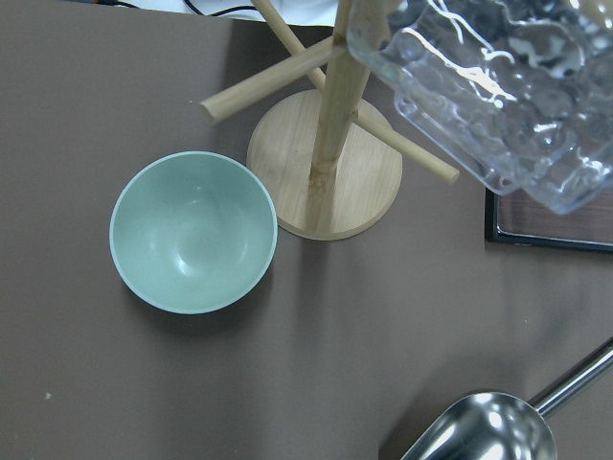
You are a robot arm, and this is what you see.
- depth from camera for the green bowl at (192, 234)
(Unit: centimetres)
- 40.5 cm
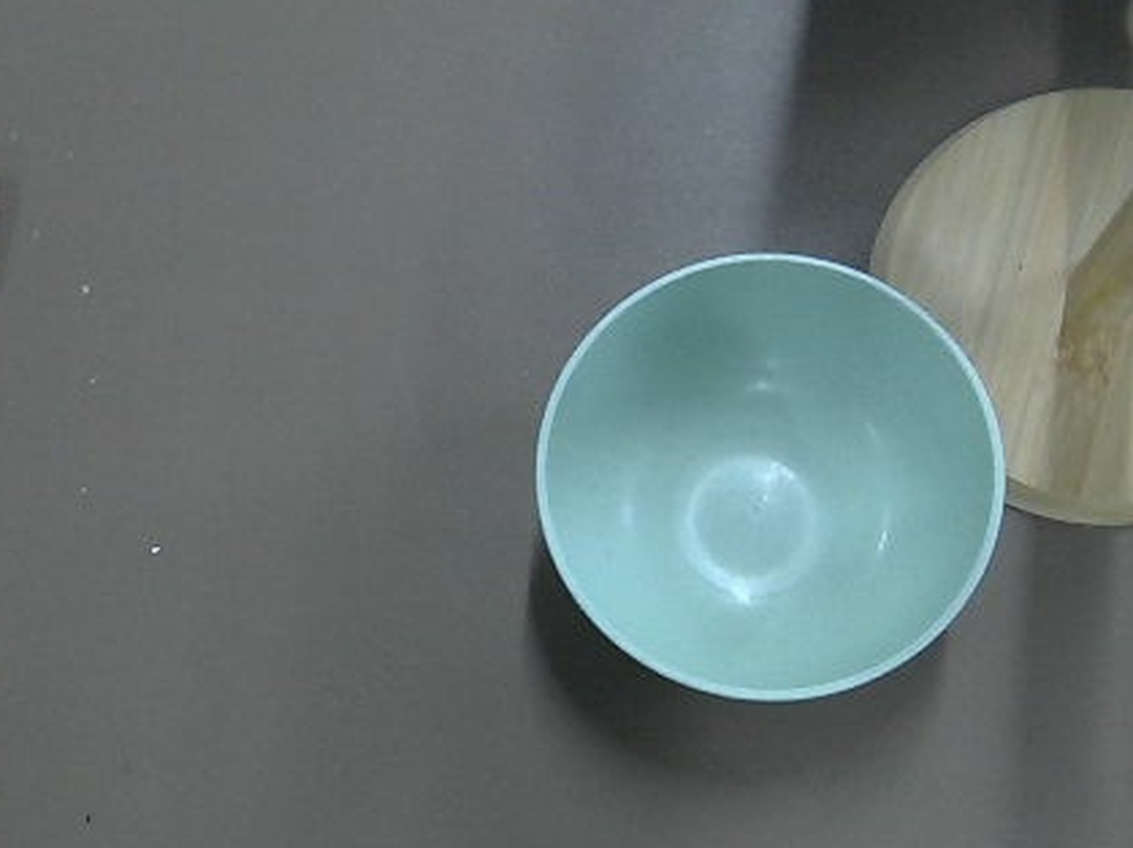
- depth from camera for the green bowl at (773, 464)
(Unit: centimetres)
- 41.0 cm
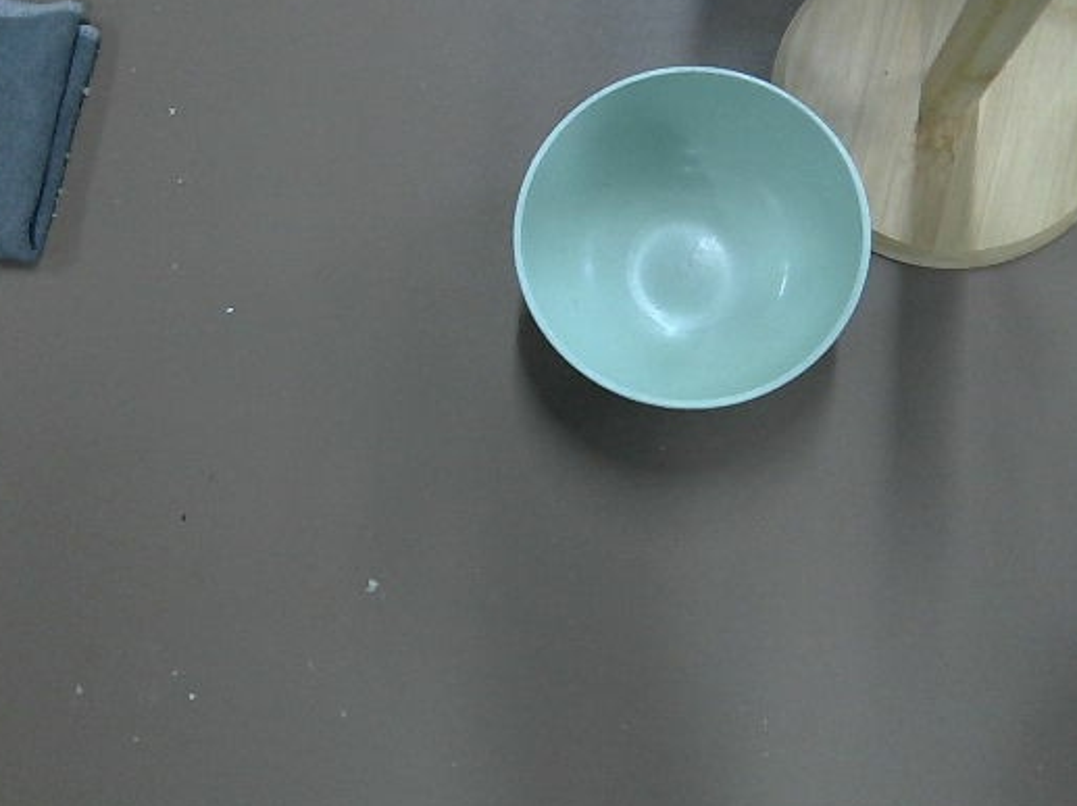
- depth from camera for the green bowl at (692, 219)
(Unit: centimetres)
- 41.1 cm
